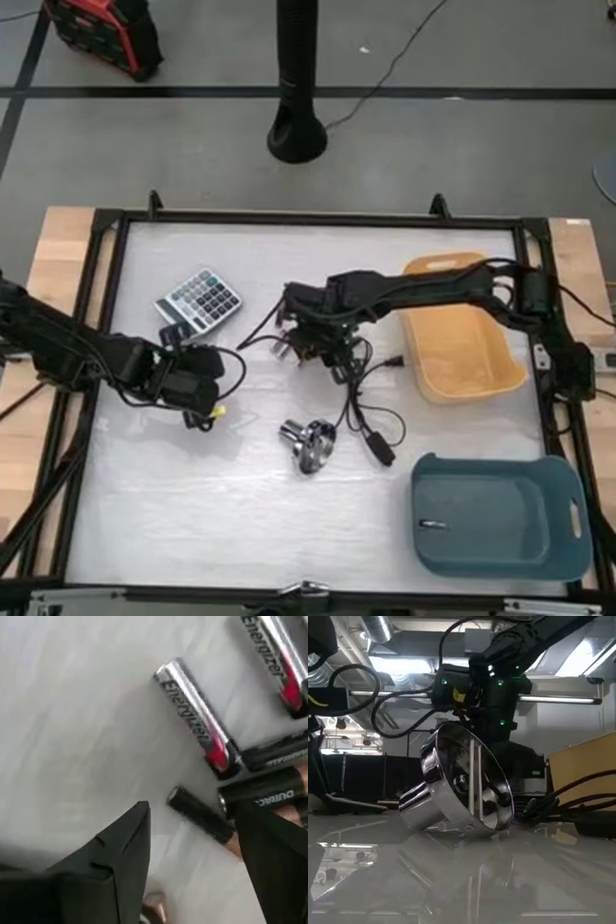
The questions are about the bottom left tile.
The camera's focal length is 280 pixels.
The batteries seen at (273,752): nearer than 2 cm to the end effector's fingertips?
nope

